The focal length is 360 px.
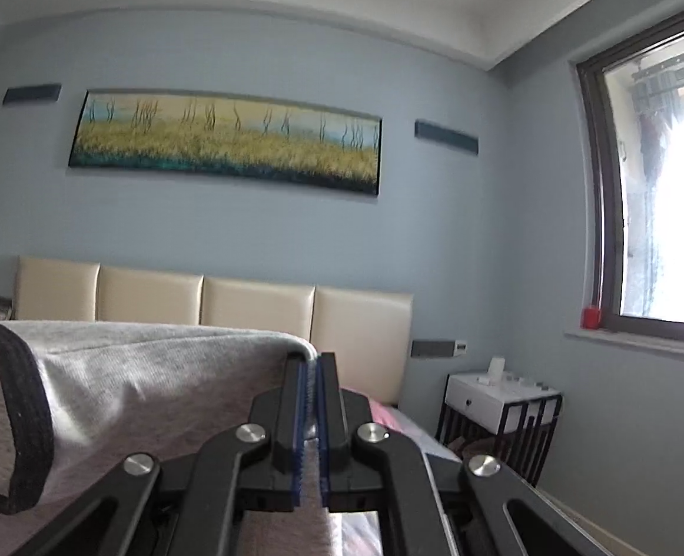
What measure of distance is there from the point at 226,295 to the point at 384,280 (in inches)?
28.52

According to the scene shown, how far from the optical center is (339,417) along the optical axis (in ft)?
0.288

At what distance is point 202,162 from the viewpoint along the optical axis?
4.746 feet

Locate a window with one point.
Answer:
(681, 198)

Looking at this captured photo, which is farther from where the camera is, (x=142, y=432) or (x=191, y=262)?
(x=191, y=262)

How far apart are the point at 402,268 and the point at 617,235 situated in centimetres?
111.2

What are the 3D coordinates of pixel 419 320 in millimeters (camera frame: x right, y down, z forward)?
(385, 212, 1758)

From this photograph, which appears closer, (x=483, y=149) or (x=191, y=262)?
(x=191, y=262)

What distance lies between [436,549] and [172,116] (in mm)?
1742

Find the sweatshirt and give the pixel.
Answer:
[110, 387]

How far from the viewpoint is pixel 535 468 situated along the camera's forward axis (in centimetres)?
143.1

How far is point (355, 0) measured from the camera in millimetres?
1552

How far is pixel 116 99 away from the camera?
130.7 cm

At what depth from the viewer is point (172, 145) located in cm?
140.3

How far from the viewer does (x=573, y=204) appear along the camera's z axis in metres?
1.526

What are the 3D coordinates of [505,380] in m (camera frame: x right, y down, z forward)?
(0.847, 0.526, 1.677)

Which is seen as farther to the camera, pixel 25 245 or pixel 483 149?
pixel 483 149

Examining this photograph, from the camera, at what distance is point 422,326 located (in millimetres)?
1763

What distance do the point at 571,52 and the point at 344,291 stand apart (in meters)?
1.841
